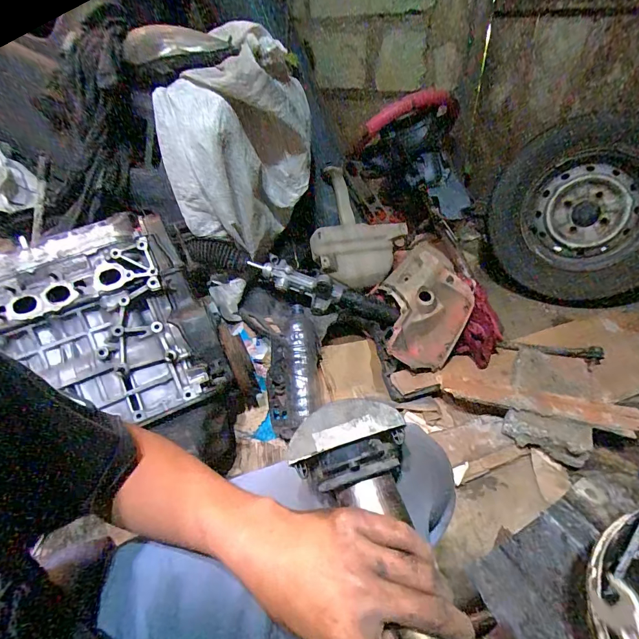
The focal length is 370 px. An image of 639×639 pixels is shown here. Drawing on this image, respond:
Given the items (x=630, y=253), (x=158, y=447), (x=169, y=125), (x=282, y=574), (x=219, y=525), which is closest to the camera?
(x=282, y=574)

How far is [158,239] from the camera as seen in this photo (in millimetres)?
808

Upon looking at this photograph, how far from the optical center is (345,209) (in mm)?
1308

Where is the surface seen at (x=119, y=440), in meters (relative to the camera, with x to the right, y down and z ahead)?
(-0.190, 0.115, 0.353)

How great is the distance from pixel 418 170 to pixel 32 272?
1042 millimetres

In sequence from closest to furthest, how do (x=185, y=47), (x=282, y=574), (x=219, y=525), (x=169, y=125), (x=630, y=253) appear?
(x=282, y=574) → (x=219, y=525) → (x=185, y=47) → (x=169, y=125) → (x=630, y=253)

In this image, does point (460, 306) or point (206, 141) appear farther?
point (460, 306)

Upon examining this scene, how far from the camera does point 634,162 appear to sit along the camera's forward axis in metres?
1.082

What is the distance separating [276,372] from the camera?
942 mm

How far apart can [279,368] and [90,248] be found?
48.6 centimetres

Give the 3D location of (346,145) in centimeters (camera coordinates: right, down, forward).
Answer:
(7.9, -51.6, 109.9)

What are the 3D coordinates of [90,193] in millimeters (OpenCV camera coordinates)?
(-631, -347, 1025)

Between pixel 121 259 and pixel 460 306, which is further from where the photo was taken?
pixel 460 306

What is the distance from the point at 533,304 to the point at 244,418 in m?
1.022

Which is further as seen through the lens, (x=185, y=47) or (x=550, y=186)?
(x=550, y=186)

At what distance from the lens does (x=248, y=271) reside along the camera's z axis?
3.476 ft

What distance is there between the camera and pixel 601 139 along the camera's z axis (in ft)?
3.552

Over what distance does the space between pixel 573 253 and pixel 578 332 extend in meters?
0.280

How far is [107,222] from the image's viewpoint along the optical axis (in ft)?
2.520

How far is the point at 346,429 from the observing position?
0.270 metres

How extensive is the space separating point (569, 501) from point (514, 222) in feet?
3.510

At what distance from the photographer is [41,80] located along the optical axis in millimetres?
846

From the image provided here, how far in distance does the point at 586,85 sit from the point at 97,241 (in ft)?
4.395
